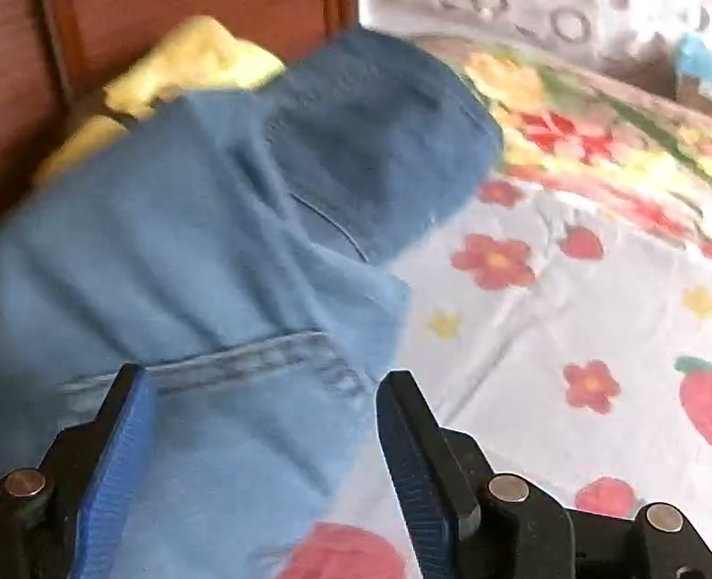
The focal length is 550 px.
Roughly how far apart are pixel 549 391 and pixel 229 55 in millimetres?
572

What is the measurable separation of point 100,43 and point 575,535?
881 mm

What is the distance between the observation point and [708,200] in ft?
2.893

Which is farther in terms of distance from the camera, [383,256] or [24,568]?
[383,256]

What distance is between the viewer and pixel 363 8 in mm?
2142

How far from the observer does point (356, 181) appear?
0.327 meters

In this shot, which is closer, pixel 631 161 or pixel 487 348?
pixel 487 348

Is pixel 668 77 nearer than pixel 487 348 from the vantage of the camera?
No

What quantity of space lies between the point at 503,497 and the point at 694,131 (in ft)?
4.216

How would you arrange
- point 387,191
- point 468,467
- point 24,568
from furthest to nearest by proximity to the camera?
1. point 387,191
2. point 468,467
3. point 24,568

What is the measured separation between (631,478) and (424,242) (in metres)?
0.192

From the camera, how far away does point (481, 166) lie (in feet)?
1.229

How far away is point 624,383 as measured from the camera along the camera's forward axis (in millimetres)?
272

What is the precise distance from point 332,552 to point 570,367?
15.6cm

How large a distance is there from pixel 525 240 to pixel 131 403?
0.994 ft

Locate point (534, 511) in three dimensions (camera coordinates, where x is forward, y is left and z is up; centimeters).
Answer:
(7.8, -2.9, -3.4)

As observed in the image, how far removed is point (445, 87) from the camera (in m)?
0.372

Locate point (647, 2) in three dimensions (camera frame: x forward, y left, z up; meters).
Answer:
(1.511, -1.044, 0.925)

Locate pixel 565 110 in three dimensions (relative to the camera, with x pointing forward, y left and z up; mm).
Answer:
(1104, -472, 374)

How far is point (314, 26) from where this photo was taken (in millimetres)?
1158

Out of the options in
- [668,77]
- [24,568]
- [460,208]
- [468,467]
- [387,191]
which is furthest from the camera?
[668,77]

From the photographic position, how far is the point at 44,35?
671 mm

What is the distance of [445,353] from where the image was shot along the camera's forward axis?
0.289 meters
